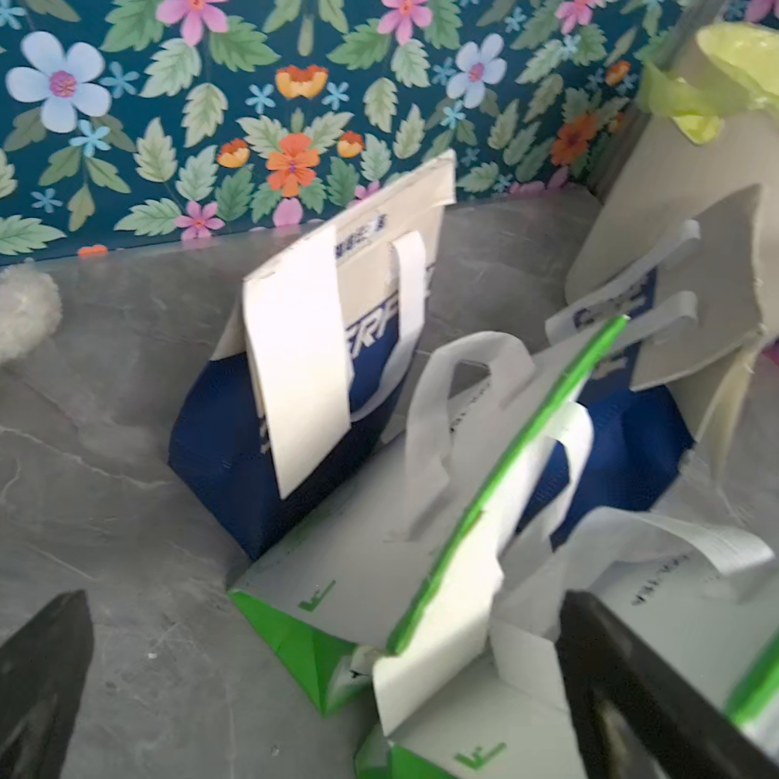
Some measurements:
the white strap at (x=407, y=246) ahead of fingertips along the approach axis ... 11 inches
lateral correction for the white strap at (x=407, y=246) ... right
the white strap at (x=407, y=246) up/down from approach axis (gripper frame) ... 1 inch down
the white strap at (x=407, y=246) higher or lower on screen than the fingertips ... higher
